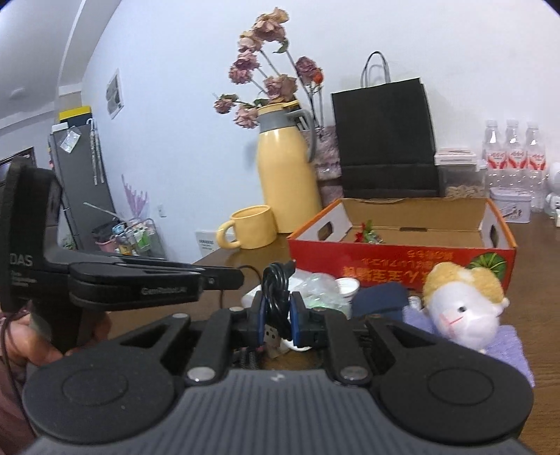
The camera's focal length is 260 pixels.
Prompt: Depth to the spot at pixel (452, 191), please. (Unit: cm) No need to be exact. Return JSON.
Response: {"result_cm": 49}

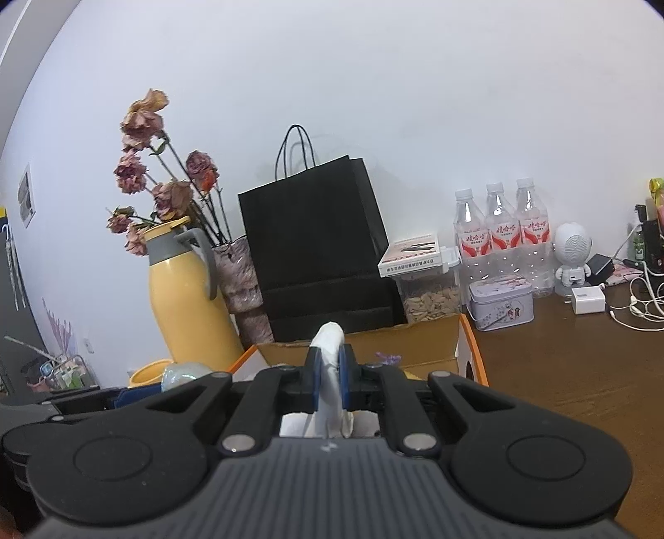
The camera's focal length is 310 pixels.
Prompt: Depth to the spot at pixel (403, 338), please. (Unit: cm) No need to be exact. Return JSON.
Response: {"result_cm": 42}

